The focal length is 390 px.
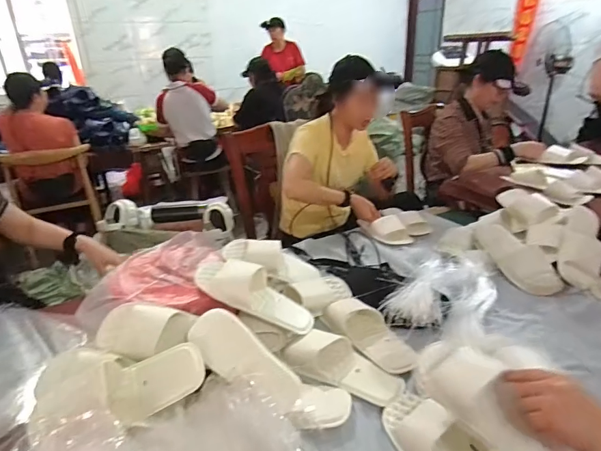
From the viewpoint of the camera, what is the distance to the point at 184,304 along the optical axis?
78.5 cm

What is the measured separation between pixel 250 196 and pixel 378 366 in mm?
988

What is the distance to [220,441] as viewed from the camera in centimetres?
52.8

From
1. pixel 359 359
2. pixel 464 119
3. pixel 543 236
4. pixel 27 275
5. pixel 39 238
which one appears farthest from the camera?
pixel 27 275

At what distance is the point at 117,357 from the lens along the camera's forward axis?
676mm

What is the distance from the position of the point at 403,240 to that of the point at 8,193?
2.209 m

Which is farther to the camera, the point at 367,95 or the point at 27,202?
the point at 27,202

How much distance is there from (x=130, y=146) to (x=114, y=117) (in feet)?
0.746

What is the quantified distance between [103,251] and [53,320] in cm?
30.4

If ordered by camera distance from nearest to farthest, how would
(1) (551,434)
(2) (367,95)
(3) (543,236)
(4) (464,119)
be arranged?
(1) (551,434) → (3) (543,236) → (2) (367,95) → (4) (464,119)

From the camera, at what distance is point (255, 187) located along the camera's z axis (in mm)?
1578

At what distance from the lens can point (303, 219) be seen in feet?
4.438

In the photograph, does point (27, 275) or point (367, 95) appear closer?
point (367, 95)

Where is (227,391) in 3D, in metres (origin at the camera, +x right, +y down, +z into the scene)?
(-0.110, 0.252, 0.597)

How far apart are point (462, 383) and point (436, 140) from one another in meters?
1.218

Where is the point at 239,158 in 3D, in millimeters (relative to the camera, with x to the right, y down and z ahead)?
(-229, -250, 1474)

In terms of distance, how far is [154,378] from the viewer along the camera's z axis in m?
0.647

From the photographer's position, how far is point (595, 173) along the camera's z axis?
1217mm

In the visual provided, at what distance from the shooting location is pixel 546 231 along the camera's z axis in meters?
1.001

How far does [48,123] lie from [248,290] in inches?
69.44

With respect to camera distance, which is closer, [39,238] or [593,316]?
[593,316]

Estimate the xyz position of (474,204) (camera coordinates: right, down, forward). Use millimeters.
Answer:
(571, -68, 1286)

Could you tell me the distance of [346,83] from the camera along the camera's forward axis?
1265mm
